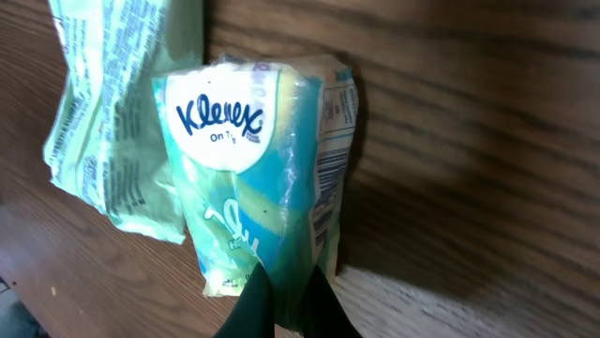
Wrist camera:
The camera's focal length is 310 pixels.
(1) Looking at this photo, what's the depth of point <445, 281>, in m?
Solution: ~0.086 m
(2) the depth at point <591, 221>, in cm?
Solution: ~6.5 cm
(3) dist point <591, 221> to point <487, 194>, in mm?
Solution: ~20 mm
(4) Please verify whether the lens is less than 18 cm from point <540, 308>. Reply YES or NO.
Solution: YES
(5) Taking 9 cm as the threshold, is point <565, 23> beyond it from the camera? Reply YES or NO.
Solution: NO
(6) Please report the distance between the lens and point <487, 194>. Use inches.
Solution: ~2.9 in
